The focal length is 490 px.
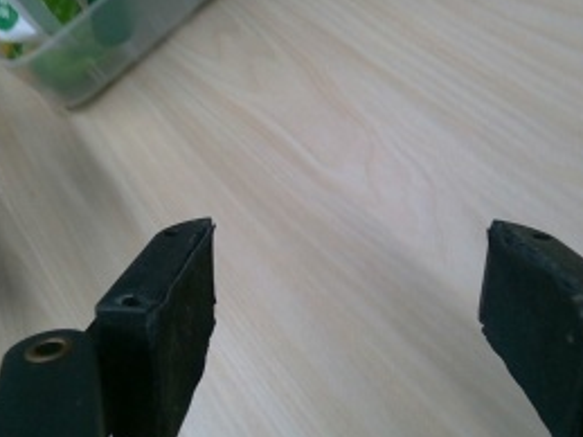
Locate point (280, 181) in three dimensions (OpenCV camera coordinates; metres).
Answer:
(-0.005, -0.019, 0.244)

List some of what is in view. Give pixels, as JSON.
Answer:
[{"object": "clear plastic container", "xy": [163, 14]}]

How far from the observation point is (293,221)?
231mm

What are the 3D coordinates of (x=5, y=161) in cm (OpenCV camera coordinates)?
(-18.4, -3.7, 31.7)

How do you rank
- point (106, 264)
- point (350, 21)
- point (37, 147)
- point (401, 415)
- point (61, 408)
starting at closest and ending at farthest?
point (61, 408)
point (401, 415)
point (106, 264)
point (350, 21)
point (37, 147)

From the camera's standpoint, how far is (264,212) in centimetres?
23.9

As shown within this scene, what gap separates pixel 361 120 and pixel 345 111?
0.44 inches

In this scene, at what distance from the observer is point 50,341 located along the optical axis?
0.069 metres

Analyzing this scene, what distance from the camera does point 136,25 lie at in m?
0.300

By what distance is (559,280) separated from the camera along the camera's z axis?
2.95 inches

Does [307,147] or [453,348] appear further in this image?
[307,147]

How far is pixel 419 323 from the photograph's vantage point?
192 millimetres

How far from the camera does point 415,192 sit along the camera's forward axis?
21.9cm

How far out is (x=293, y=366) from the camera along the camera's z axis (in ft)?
0.656

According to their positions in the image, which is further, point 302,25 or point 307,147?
point 302,25

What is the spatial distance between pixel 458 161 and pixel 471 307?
68 millimetres

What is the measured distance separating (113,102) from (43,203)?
7.6 cm

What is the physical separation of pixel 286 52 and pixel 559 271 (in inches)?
9.37
